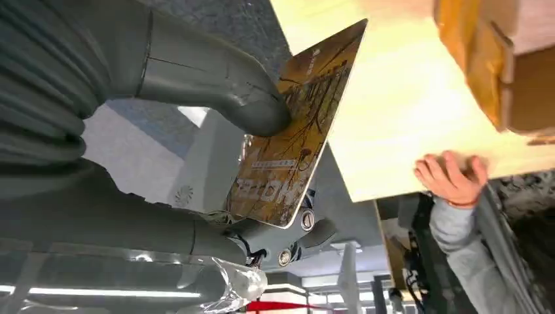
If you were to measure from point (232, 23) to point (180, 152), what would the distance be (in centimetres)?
94.5

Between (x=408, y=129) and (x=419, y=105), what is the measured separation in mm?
48

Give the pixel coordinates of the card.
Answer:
(294, 131)

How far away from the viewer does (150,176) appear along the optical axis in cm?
198.6

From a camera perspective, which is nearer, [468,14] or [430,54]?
[468,14]

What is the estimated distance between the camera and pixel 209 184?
3.636ft

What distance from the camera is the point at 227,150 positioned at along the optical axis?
126.4 centimetres

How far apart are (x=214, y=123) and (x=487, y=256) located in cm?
104.1

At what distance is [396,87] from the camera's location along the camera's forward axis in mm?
324

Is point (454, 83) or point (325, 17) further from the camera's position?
point (454, 83)

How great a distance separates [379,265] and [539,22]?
5290 mm

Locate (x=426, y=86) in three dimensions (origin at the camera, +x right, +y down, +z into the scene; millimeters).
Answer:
(172, -84, 326)

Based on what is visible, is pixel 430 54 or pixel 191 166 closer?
pixel 430 54

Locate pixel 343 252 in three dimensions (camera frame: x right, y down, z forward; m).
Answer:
(0.880, 1.248, 3.779)

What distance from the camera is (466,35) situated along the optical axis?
190mm

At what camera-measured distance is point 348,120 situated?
0.37 metres

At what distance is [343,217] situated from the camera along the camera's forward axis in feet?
9.29

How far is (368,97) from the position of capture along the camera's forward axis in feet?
1.10
